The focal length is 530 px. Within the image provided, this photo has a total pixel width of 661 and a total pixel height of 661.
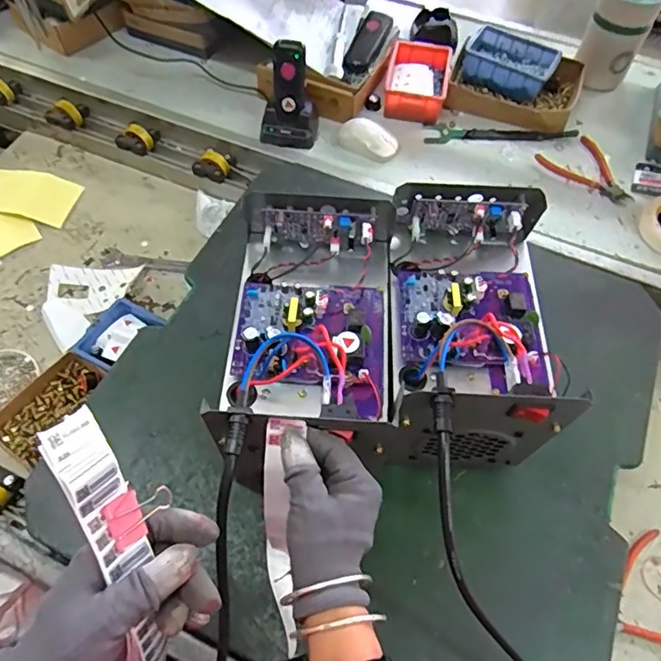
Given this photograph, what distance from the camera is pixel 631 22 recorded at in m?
0.846

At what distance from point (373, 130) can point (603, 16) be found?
42.9cm

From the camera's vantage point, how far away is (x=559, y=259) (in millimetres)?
732

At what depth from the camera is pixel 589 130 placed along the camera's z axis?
0.894 metres

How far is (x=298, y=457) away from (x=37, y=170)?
0.795m

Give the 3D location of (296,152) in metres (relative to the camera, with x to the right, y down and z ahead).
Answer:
(-0.053, -0.274, 0.817)

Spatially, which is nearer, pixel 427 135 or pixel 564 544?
pixel 564 544

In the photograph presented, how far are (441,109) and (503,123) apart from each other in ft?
0.350

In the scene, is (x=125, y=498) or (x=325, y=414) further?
(x=325, y=414)

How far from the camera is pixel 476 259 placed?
57.8cm

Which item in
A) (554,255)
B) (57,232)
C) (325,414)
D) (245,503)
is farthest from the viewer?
(57,232)

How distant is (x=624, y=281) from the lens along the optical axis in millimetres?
714

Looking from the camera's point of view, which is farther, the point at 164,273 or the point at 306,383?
the point at 164,273

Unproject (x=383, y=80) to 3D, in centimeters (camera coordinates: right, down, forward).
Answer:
(8.8, -41.8, 88.5)

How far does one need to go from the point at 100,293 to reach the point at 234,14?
1.545 ft

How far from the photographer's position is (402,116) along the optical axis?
2.852 ft

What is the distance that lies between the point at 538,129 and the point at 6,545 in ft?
3.023

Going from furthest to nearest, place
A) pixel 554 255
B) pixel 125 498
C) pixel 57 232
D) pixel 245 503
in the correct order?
pixel 57 232 → pixel 554 255 → pixel 245 503 → pixel 125 498

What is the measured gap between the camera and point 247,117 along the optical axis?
85.2 centimetres

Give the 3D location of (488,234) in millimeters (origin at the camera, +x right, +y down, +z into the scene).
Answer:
(166, -101, 555)

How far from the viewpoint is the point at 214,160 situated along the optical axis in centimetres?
84.3

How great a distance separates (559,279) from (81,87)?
824mm

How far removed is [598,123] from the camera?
2.948ft
